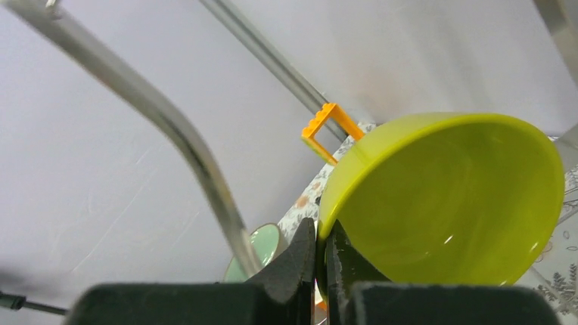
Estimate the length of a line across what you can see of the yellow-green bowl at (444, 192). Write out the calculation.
True size ≈ 10.1 cm
Opposite edges: (323, 195), (562, 201)
Size in pixels = √((562 − 323)² + (201 − 195)²) = 239 px
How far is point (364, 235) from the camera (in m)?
0.18
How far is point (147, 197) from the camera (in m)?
0.56
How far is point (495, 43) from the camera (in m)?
0.26
